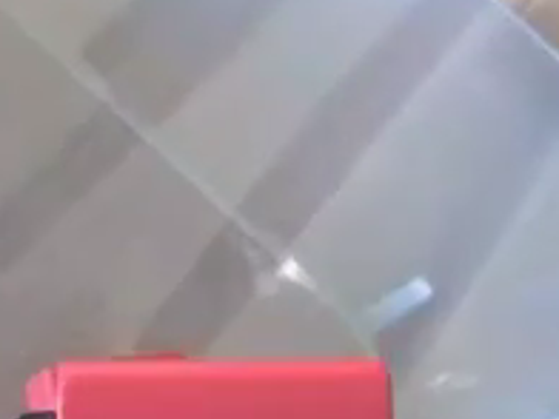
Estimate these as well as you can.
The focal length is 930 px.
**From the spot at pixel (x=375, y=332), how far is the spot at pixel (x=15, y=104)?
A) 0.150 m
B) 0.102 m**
B)

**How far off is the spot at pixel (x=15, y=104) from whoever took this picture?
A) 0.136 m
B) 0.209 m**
B)

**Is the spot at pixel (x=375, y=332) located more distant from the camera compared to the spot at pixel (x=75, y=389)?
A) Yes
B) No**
A)

